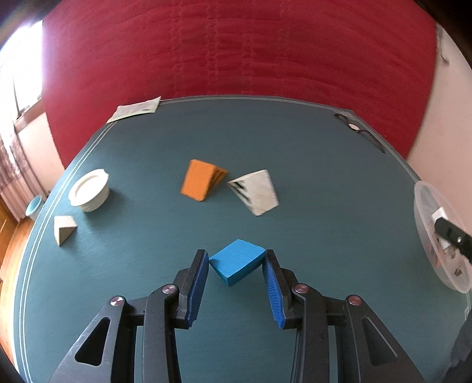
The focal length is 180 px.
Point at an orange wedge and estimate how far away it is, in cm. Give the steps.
Location: (199, 180)
Edges: (197, 201), (209, 163)
Apparent span = sqrt((209 - 197)**2 + (201 - 163)**2) = 40 px
Real span ~ 4.2 cm
Distance = focal length * real span / apparent span = 180 * 4.2 / 40 = 18.9 cm
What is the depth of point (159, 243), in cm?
15.8
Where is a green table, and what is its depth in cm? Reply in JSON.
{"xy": [324, 191], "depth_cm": 21.1}
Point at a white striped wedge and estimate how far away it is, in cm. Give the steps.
Location: (258, 191)
Edges: (246, 174), (262, 214)
Apparent span = sqrt((262 - 246)**2 + (214 - 174)**2) = 43 px
Real span ~ 4.3 cm
Distance = focal length * real span / apparent span = 180 * 4.3 / 43 = 18.0 cm
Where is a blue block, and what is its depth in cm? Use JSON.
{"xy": [237, 261], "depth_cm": 11.0}
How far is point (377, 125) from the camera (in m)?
0.505
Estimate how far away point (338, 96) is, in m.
0.452
